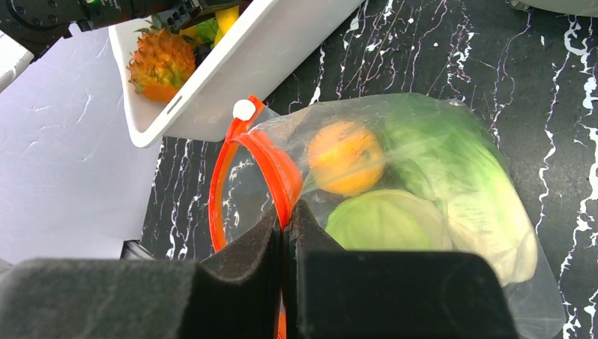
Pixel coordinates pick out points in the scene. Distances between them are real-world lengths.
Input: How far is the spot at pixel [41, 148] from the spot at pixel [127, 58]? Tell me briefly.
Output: ~0.225m
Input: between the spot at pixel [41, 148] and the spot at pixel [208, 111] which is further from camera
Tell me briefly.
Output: Farther: the spot at pixel [41, 148]
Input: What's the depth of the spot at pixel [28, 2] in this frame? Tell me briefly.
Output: It's 0.296m away.
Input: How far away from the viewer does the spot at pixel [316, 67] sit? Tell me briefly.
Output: 0.471m or so.
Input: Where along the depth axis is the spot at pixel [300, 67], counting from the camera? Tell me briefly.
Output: About 0.490m from the camera.
